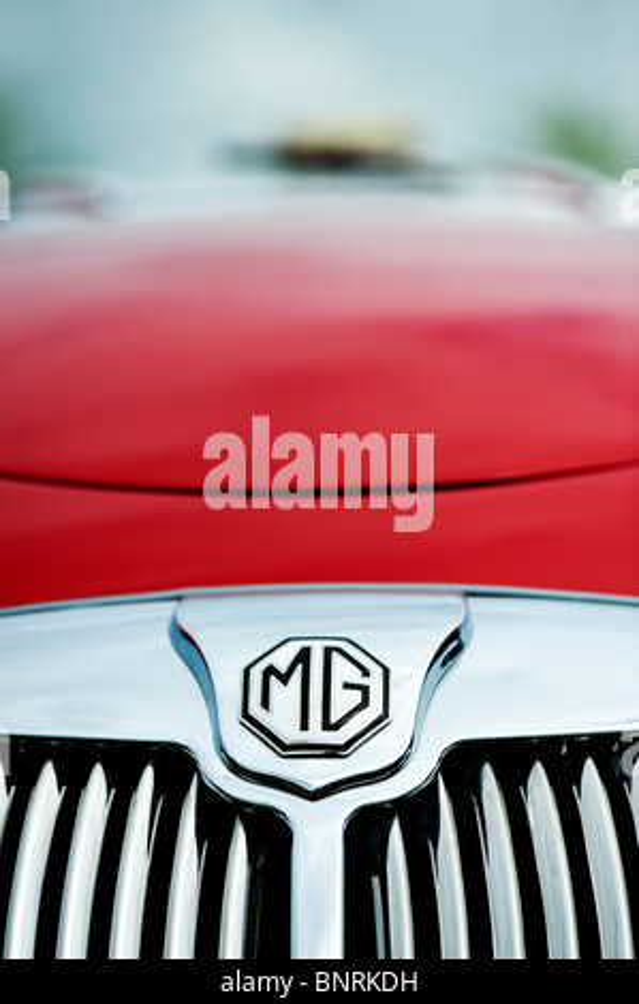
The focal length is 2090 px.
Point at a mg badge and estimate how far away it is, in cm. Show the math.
Location: (317, 680)
Edges: (204, 697), (458, 656)
Size in pixels = sqrt((458 - 204)^2 + (697 - 656)^2) = 257 px
Physical size: about 10.2 cm
Depth = focal length * physical size / size in pixels = 2090 * 10.2 / 257 = 82.9 cm
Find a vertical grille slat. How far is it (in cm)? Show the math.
Location: (605, 866)
Edges: (588, 759), (620, 958)
Size in pixels = sqrt((620 - 588)^2 + (958 - 759)^2) = 202 px
Physical size: about 7.8 cm
Depth = focal length * physical size / size in pixels = 2090 * 7.8 / 202 = 80.7 cm
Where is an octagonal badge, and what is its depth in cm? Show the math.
Location: (315, 697)
Edges: (242, 701), (387, 693)
Size in pixels = sqrt((387 - 242)^2 + (701 - 693)^2) = 145 px
Physical size: about 5.7 cm
Depth = focal length * physical size / size in pixels = 2090 * 5.7 / 145 = 82.2 cm
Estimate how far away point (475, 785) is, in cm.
82.8
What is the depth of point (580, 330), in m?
0.970
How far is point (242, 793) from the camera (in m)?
0.812
